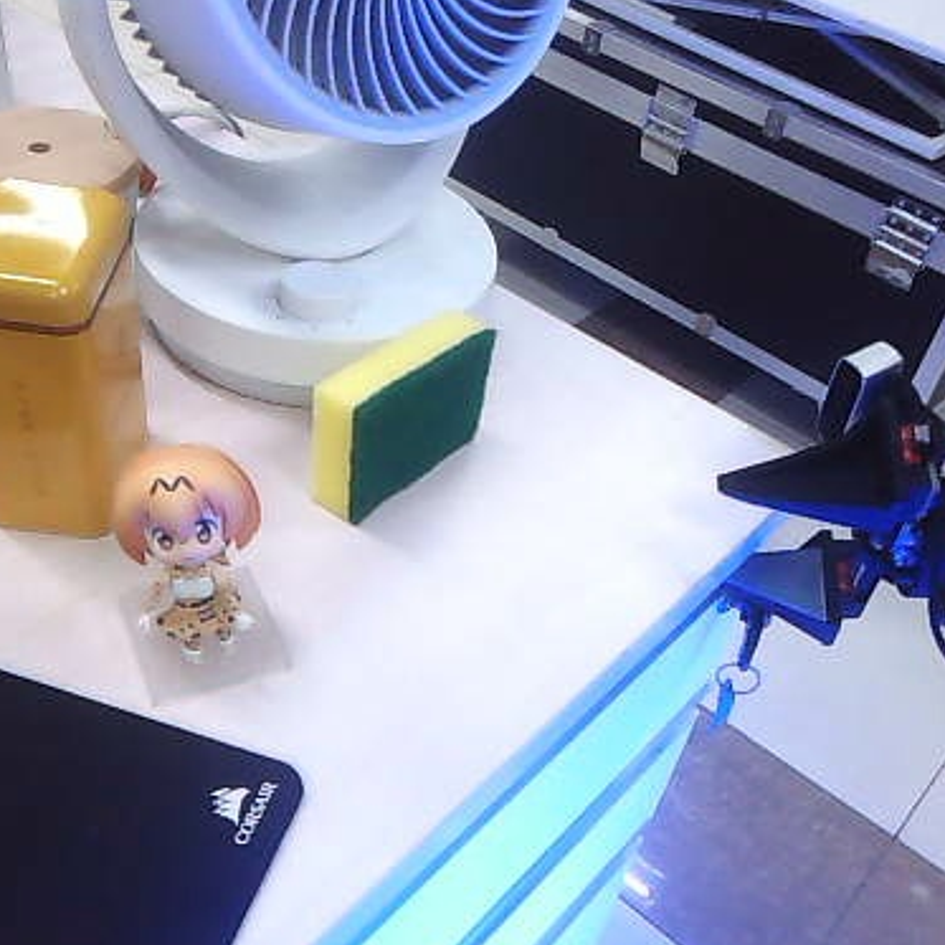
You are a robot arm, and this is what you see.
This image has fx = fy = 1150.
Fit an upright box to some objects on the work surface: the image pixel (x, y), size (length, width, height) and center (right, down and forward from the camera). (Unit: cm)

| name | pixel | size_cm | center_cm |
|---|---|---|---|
| anime figurine | [178, 510] | [5.0, 3.6, 9.9] | [-11.3, 4.1, 45.4] |

